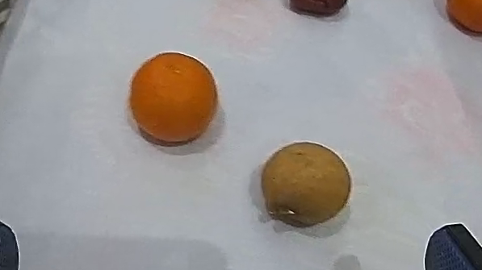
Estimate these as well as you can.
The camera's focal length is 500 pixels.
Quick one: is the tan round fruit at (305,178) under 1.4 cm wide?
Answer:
no
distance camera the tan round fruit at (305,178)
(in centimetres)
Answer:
14.7 cm
